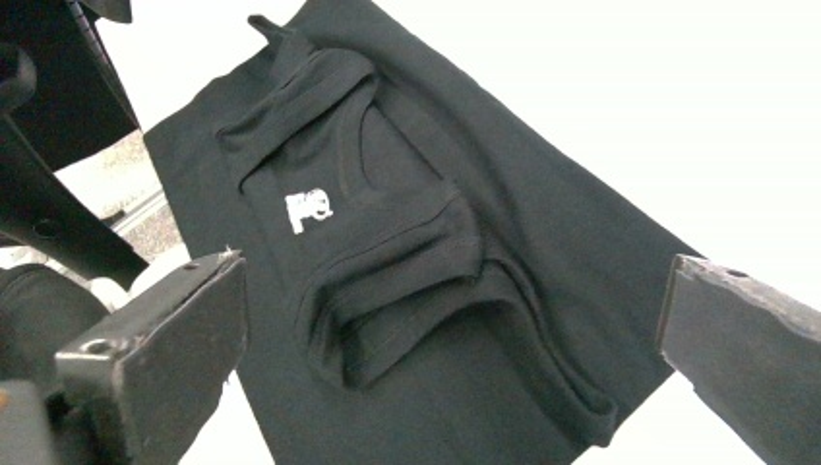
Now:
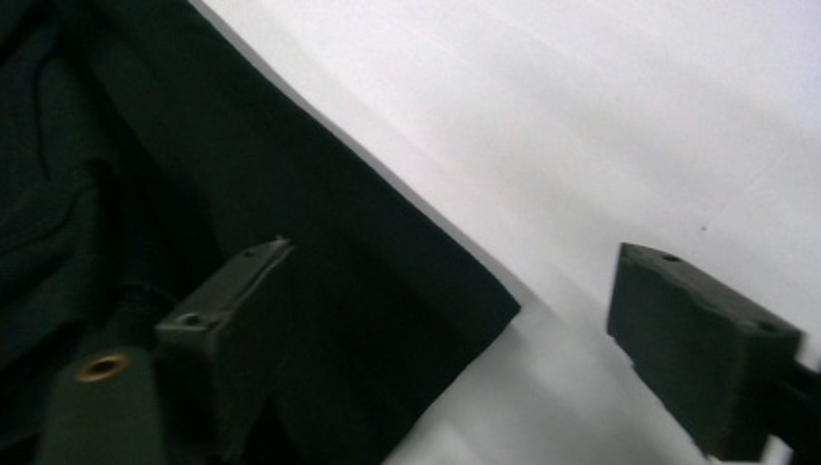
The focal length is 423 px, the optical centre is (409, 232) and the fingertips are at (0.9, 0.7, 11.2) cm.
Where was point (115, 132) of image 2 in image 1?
[421, 161]
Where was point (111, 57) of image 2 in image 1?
[402, 108]
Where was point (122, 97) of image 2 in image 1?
[416, 136]
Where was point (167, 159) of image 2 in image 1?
[463, 182]
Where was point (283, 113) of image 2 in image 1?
[566, 162]
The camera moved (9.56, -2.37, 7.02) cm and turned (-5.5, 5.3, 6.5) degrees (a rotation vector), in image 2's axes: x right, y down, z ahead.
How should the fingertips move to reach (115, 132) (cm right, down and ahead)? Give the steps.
Match in image 1: (421, 161)
Lens distortion: small
Without the rotation = (421, 161) rotated by (5.5, -5.3, -6.5) degrees = (371, 120)
Parallax in x = 371 − 115 = 256 px
Pixels from centre = 371 − 409 = -38 px
Depth = (focal length × move right − pixels from centre × move ahead) ÷ parallax = (423 × 9.56 − (-38) × 7.02) ÷ 256 = (4043.88 − (-266.76)) ÷ 256 = 4310.64 ÷ 256 = 16.8 cm
Right of the camera ≈ -11.9 cm
Down from the camera ≈ -4.0 cm
From the fingertips = (right, down, depth) − fingertips = (-11.9, -4.0, 16.8) − (0.9, 0.7, 11.2) = (-12.8, -4.7, 5.6) cm
Between the fingers? no
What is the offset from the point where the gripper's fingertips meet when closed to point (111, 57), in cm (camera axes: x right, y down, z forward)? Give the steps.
Match in image 1: (402, 108)
Lens distortion: small
Without the rotation = (402, 108) rotated by (5.5, -5.3, -6.5) degrees = (345, 65)
Parallax in x = 345 − 111 = 234 px
Pixels from centre = 345 − 409 = -64 px
Depth = (focal length × move right − pixels from centre × move ahead) ÷ parallax = (423 × 9.56 − (-64) × 7.02) ÷ 234 = (4043.88 − (-449.28)) ÷ 234 = 4493.16 ÷ 234 = 19.2 cm
Right of the camera ≈ -13.7 cm
Down from the camera ≈ -8.1 cm
From the fingertips = (right, down, depth) − fingertips = (-13.7, -8.1, 19.2) − (0.9, 0.7, 11.2) = (-14.6, -8.8, 8.0) cm
Between the fingers? no
